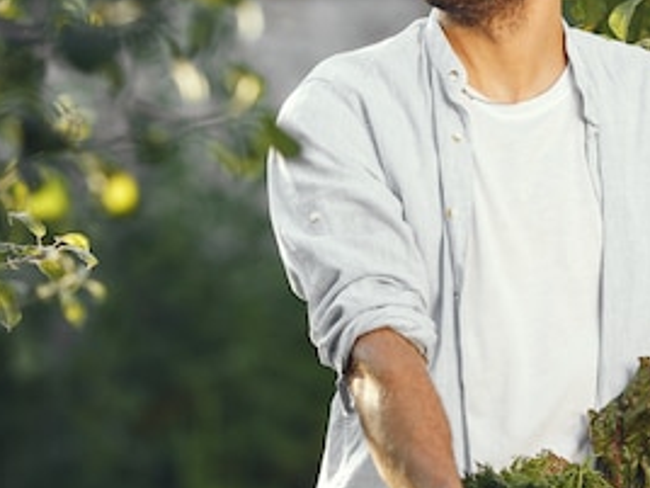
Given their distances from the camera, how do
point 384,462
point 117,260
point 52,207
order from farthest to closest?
point 117,260 > point 384,462 > point 52,207

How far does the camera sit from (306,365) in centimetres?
729

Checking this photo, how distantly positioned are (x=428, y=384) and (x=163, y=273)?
4668mm

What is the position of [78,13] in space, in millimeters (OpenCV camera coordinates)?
(-234, -219, 2104)

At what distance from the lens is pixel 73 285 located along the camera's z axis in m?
3.33

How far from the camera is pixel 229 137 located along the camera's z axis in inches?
60.9

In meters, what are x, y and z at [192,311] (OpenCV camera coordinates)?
(-0.42, 0.22, 7.07)

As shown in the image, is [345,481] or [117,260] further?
[117,260]

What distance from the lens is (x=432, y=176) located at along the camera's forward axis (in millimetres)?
2676

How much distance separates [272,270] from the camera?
23.9ft

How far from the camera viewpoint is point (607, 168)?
109 inches

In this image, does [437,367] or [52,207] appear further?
[437,367]

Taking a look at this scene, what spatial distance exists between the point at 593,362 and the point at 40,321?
13.7 ft

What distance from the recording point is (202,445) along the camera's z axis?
7070 millimetres

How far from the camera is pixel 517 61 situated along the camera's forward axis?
276cm

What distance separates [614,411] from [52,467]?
171 inches

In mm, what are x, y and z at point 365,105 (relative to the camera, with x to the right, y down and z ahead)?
(48, -167, 2682)

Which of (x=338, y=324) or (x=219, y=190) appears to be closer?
(x=338, y=324)

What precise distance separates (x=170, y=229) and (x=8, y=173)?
17.5 ft

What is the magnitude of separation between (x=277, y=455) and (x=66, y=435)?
78 cm

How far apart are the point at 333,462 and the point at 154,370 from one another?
431 cm

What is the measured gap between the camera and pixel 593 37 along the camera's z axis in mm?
2843

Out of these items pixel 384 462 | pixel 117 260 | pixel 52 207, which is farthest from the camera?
pixel 117 260
